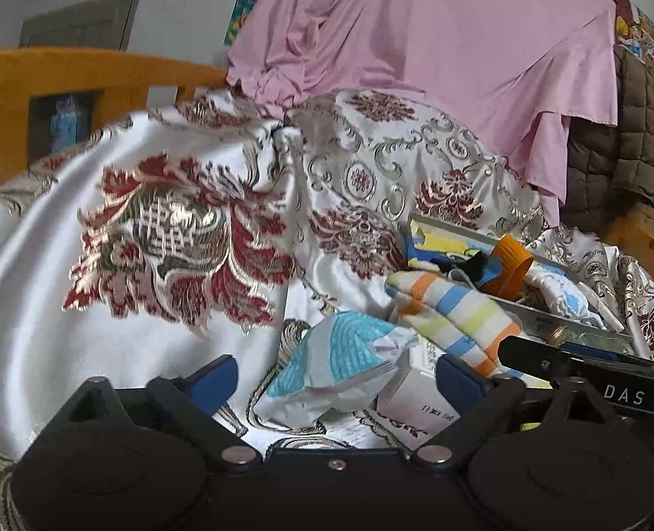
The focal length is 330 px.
<question>At which pixel can you see a crumpled blue-white packet, and how far away, in millimetres?</question>
<answer>(334,372), 141mm</answer>
<question>Straight-line distance, the small white box at (416,395) to pixel (435,5)? Reply in plain English.</question>
<answer>Straight line: 1207mm.</answer>
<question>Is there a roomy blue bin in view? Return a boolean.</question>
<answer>False</answer>
